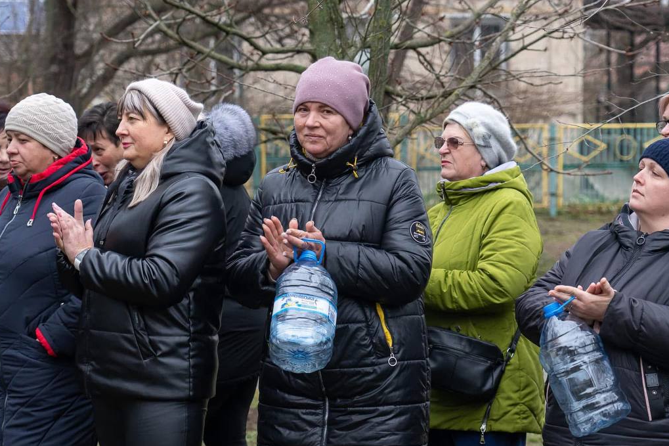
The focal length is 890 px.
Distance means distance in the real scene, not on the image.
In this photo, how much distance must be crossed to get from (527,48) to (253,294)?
301 cm

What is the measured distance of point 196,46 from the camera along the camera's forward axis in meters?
5.63

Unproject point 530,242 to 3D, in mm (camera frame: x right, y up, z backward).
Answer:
(789, -76, -3571)

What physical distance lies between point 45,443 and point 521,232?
2025mm

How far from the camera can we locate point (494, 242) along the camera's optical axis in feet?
11.5

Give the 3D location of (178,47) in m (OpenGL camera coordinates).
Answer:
(-1.76, 1.99, -10.09)

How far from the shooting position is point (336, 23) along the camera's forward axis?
5.15m

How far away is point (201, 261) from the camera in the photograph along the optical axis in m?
3.06

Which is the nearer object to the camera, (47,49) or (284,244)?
(284,244)

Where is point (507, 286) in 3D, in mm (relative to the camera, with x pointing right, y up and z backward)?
(668, -243, -3431)

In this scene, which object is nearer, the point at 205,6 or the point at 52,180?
the point at 52,180

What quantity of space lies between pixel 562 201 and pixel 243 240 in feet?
49.9

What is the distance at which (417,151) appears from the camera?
16.2 metres

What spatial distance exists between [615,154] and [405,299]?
1517cm

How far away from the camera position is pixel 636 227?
9.97ft

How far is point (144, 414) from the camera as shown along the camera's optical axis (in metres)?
3.06

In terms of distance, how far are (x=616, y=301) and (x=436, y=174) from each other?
14.3m

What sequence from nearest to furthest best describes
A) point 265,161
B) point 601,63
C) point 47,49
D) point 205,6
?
point 205,6, point 47,49, point 265,161, point 601,63

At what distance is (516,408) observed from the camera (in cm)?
350

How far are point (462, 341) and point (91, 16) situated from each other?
33.0ft

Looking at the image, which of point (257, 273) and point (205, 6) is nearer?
point (257, 273)

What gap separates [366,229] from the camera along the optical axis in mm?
3084

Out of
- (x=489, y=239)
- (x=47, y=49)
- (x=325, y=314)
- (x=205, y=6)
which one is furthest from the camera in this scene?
(x=47, y=49)
